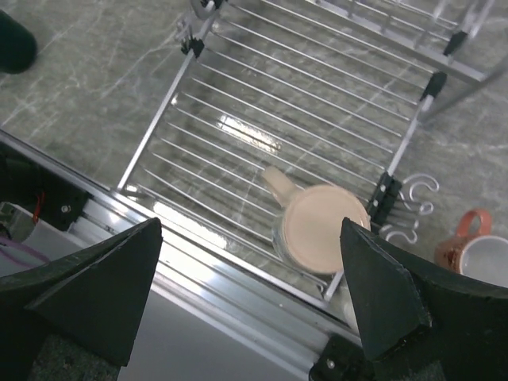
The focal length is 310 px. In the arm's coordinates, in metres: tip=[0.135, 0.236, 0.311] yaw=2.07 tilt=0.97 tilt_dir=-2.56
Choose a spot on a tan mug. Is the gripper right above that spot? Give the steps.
Tan mug: pixel (305, 230)
Spot straight below the gripper: (283, 220)
Error right in the picture ≈ 0.028 m
Error up in the picture ≈ -0.006 m
Picture right, in the arm's axes = (cos(yaw), sin(yaw)) = (cos(2.07), sin(2.07)) = (-0.479, 0.878)
Picture up, in the arm's axes = (-sin(yaw), cos(yaw)) = (-0.878, -0.479)
Move = error right × picture right + error up × picture up = 0.028 × (-0.479, 0.878) + (-0.006) × (-0.878, -0.479) = (-0.008, 0.027) m
Target = tip + move = (0.135, 0.236) + (-0.008, 0.027) = (0.127, 0.263) m
Length of the move = √((-0.008)² + 0.027²) = 0.028 m
Lined up (within 0.02 m)? 0.028 ≥ 0.02, so no
